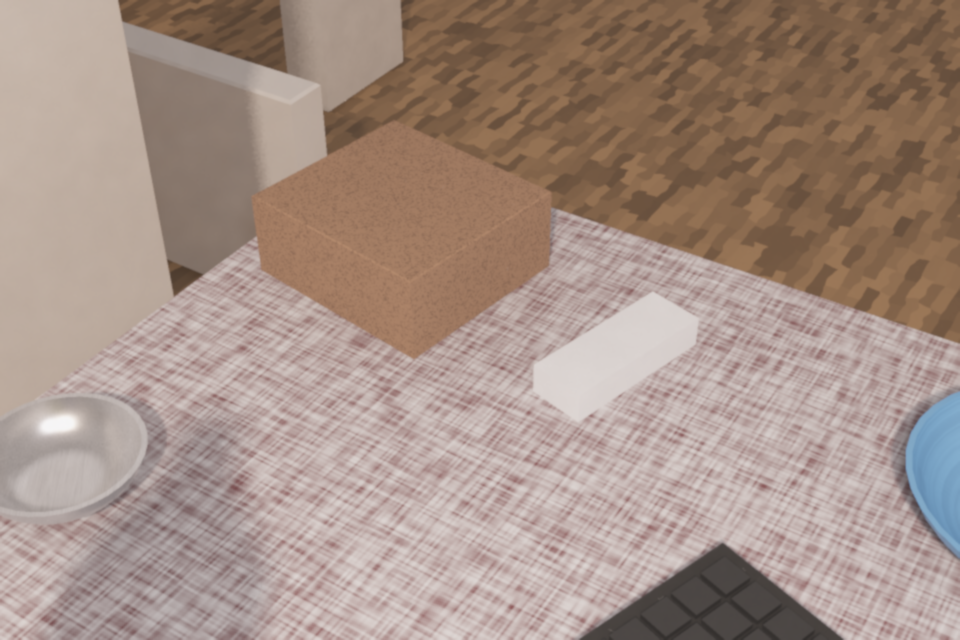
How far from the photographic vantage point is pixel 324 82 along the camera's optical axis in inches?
92.01

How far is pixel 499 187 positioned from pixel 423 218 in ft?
0.183

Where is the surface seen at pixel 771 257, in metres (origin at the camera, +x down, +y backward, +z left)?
(-0.096, -2.011, -0.447)

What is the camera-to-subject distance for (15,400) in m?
1.073

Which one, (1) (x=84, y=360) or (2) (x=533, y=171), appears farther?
(2) (x=533, y=171)

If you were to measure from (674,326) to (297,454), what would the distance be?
8.78 inches

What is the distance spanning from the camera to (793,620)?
1.903 ft

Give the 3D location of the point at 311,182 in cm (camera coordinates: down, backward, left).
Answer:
(-8.4, -79.6, 10.2)

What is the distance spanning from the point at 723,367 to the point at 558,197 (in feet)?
4.672

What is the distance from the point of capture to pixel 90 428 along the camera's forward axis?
0.692 meters

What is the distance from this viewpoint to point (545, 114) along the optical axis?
2.367 metres

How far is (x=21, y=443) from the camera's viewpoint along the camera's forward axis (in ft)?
2.238

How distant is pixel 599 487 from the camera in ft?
2.195

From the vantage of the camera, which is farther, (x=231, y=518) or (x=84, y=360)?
(x=84, y=360)

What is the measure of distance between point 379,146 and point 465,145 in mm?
1466

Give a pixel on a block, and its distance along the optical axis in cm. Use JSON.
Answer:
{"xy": [614, 356], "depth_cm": 72.2}

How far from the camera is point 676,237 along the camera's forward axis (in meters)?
2.056

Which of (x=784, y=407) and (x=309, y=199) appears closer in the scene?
(x=784, y=407)
